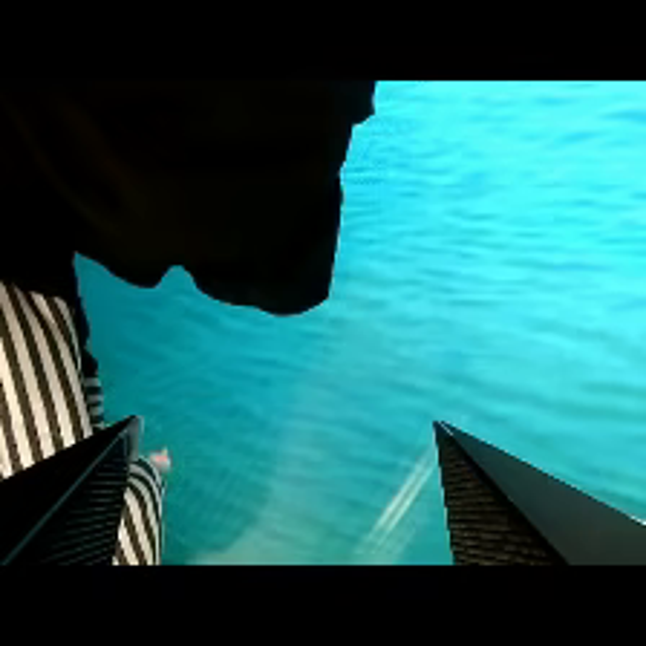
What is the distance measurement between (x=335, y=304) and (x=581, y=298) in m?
0.097

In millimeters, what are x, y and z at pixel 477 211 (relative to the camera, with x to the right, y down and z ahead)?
(73, -54, 243)

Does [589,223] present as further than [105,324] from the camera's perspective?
No

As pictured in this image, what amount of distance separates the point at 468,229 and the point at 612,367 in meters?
0.071

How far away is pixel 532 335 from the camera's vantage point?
0.247 meters

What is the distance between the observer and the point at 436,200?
0.250 meters

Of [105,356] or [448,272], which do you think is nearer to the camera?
[448,272]

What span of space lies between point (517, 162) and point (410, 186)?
4.0 centimetres

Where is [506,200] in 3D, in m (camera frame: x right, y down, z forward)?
(0.081, -0.056, 0.237)

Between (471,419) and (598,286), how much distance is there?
0.071 m

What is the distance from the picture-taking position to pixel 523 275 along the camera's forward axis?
242 millimetres

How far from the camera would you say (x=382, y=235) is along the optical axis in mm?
265

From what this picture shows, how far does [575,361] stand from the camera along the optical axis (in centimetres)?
24.2

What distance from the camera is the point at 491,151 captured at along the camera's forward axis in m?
0.234

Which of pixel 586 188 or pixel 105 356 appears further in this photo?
pixel 105 356

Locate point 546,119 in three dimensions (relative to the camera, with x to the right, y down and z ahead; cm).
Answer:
(8.9, -8.0, 22.2)

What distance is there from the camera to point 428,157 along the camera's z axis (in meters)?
0.247

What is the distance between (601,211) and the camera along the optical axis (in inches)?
8.75

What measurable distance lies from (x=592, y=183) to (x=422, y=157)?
6.0 cm

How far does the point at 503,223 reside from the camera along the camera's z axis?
0.787ft

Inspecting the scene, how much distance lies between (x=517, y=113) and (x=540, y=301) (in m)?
0.066
